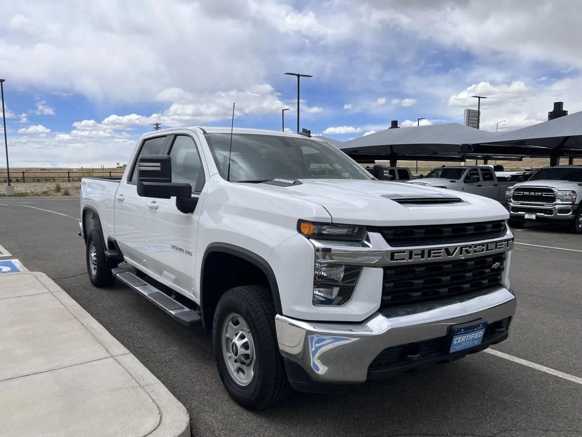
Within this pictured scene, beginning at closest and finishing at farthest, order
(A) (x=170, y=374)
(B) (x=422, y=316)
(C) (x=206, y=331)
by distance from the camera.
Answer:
(B) (x=422, y=316) → (A) (x=170, y=374) → (C) (x=206, y=331)

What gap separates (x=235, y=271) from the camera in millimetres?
3525

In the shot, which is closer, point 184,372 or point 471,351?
point 471,351

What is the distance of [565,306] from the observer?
226 inches

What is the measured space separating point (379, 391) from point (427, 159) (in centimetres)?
3394

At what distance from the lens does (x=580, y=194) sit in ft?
42.1

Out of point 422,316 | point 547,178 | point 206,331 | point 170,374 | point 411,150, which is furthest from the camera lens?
point 411,150

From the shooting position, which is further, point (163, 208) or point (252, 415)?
point (163, 208)

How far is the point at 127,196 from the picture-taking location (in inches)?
200

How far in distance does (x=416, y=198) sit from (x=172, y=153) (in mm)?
2477

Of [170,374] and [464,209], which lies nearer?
[464,209]

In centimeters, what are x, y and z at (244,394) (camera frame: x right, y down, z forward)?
(-30, 114, 310)

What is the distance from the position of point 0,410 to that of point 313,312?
81.5 inches

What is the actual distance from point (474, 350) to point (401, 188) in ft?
3.94

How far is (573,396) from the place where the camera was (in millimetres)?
3469

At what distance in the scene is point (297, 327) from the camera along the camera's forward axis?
2.60m

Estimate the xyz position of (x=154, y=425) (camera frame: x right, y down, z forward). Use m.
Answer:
(-0.80, 1.22, 2.82)

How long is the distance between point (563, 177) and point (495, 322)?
1305cm

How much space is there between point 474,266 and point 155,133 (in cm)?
348

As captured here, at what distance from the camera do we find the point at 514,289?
21.4ft

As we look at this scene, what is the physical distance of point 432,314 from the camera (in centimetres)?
274

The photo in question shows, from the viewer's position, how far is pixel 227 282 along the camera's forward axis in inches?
141

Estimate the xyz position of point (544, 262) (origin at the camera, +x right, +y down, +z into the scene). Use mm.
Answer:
(4537, 789, 8617)
